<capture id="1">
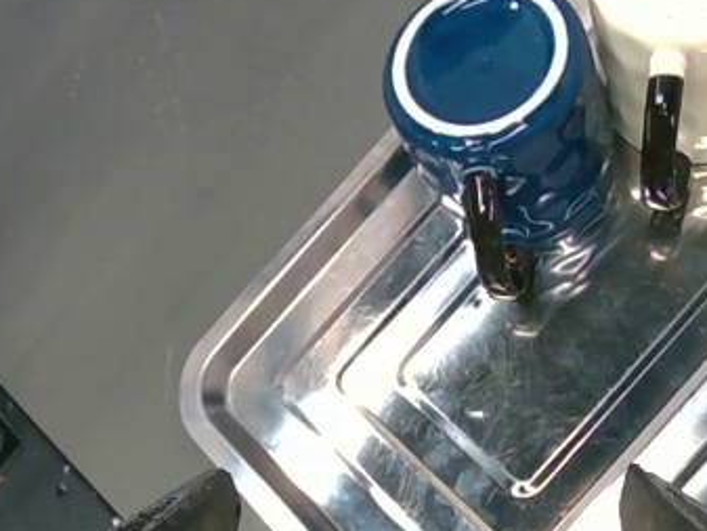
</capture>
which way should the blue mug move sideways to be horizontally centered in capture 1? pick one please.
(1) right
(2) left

2

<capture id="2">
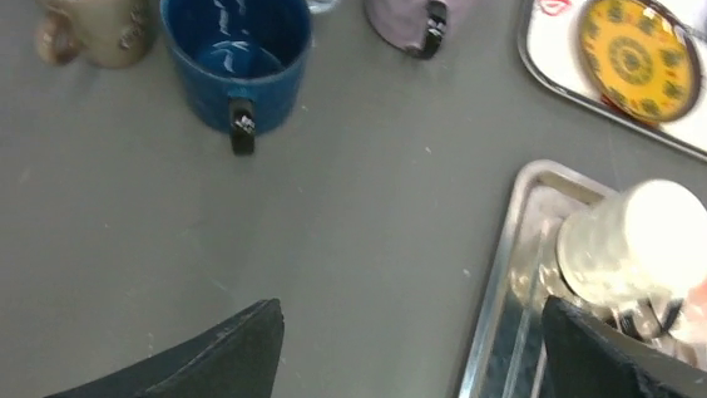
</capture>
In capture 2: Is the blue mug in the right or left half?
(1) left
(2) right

1

